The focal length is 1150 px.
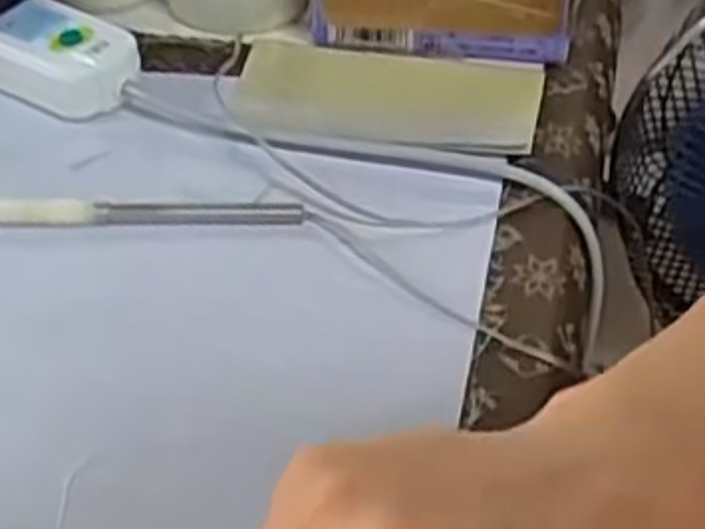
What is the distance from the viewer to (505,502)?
0.228m

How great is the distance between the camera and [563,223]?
0.514m

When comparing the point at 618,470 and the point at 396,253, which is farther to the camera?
the point at 396,253

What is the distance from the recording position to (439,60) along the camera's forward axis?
599 mm

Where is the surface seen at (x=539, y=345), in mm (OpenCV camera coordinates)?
(75, 32, 464)

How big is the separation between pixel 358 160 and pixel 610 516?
1.057 feet

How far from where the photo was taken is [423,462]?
0.234m

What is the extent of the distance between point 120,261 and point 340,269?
0.098 metres

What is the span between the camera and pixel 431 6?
0.573m

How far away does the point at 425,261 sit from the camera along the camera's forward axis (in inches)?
19.57

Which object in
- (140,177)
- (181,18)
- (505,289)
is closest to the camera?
(505,289)

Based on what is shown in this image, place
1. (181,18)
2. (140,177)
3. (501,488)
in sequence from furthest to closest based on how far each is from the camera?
1. (181,18)
2. (140,177)
3. (501,488)

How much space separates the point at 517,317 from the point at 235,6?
0.820 feet

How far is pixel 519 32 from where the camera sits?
575 millimetres

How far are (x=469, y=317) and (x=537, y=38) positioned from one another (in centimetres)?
17.4

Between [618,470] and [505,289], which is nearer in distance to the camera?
[618,470]

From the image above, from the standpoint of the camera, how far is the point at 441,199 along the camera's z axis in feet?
1.714

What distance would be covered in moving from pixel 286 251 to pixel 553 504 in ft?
0.938

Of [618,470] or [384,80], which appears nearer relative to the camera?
[618,470]

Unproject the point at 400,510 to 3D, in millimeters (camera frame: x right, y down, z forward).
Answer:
(9, 45, 216)

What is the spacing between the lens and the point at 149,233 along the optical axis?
1.677 feet

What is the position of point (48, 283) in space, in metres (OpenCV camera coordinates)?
(-0.133, 0.008, 0.501)

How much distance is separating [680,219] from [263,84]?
222 mm
